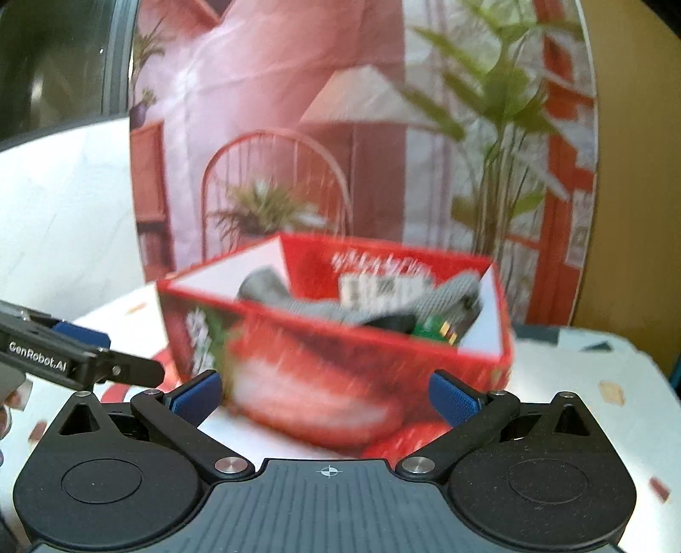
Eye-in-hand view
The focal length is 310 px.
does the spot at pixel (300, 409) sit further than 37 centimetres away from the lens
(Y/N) N
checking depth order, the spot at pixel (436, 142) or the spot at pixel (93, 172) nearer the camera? The spot at pixel (436, 142)
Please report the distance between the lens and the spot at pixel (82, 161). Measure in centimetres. About 89.3 centimetres
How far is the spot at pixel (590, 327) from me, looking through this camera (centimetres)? About 52.7 centimetres
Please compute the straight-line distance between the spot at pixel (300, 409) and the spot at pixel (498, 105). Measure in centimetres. About 63.1 centimetres
